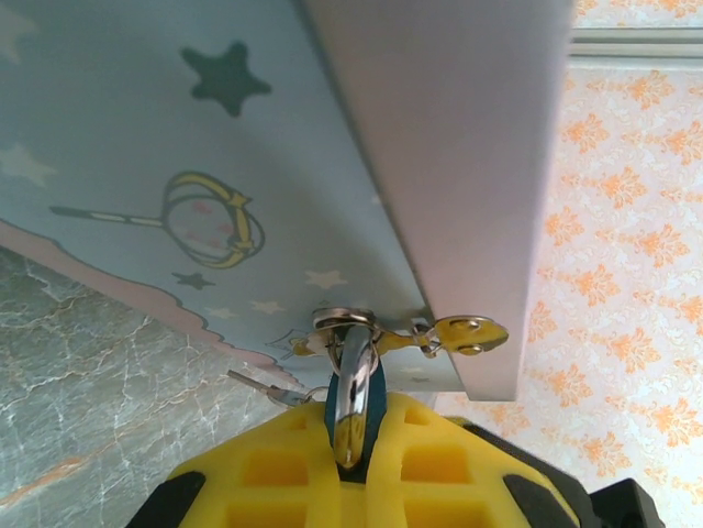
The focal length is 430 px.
Input: 10 cm: is pixel column 224, row 360 farther than that from the camera? Answer yes or no.
Output: Yes
Input: Could you figure out which of pixel column 62, row 465 and pixel column 565, row 386 is farther away?
Output: pixel column 565, row 386
Input: What's the range from the camera to pixel column 535, row 491 in cm? Leave out the unit.
Output: 5.9
Input: Less than 4 cm between the lens and pixel column 345, row 273? Answer yes or no.
Output: No
Input: What's the range from the camera to pixel column 142, row 414 in cm? Leave out the unit.
Output: 15.3
